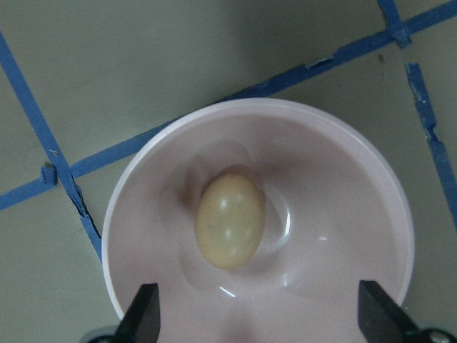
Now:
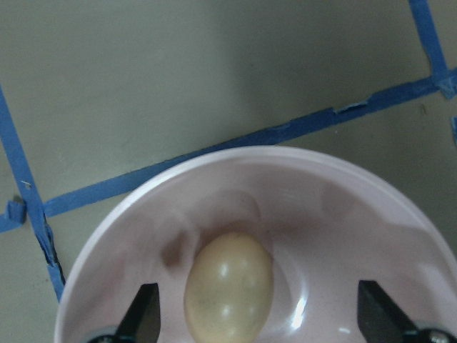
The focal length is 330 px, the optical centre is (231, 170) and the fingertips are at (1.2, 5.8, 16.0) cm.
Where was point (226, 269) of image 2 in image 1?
[225, 202]
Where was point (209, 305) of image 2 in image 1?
[215, 229]
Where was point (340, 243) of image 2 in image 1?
[317, 177]
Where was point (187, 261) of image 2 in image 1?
[194, 201]
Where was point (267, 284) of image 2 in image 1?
[259, 211]
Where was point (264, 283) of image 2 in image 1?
[257, 211]
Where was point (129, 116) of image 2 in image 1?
[132, 87]
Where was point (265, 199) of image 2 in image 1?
[253, 146]
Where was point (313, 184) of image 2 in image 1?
[292, 129]
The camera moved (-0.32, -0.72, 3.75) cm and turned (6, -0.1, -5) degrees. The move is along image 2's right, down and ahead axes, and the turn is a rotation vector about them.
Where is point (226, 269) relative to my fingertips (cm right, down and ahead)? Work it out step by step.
In image 1: (225, 202)
Lens distortion: small
With the camera's turn undone = (225, 202) rotated by (-6, 0.1, 5) degrees = (221, 237)
Shift in y = 237 − 269 = -32 px
Pixels from centre = 237 − 170 = 67 px
Depth = (focal length × move down − pixels from centre × move ahead) / shift = (330 × (-0.72) − 67 × 3.75) / (-32) = (-237.6 − 251.25) / (-32) = -488.85 / (-32) = 15.3 cm
Right of the camera = (x − centre x) × depth / focal length = (226 − 231) × 15.3 / 330 = -0.2 cm
Down from the camera = (y − centre y) × depth / focal length = (269 − 170) × 15.3 / 330 = 4.6 cm
Offset = (right, down, depth) − fingertips = (-0.2, 4.6, 15.3) − (1.2, 5.8, 16.0) = (-1.4, -1.2, -0.7) cm
Between the fingers? maybe
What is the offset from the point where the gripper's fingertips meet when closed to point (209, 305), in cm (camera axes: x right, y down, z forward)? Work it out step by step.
In image 1: (215, 229)
Lens distortion: small
With the camera's turn undone = (215, 229) rotated by (-6, 0.1, 5) degrees = (208, 264)
Shift in y = 264 − 305 = -41 px
Pixels from centre = 264 − 170 = 94 px
Depth = (focal length × move down − pixels from centre × move ahead) / shift = (330 × (-0.72) − 94 × 3.75) / (-41) = (-237.6 − 352.5) / (-41) = -590.1 / (-41) = 14.4 cm
Right of the camera = (x − centre x) × depth / focal length = (209 − 231) × 14.4 / 330 = -1.0 cm
Down from the camera = (y − centre y) × depth / focal length = (305 − 170) × 14.4 / 330 = 5.9 cm
Offset = (right, down, depth) − fingertips = (-1.0, 5.9, 14.4) − (1.2, 5.8, 16.0) = (-2.2, 0.1, -1.6) cm
Between the fingers? maybe
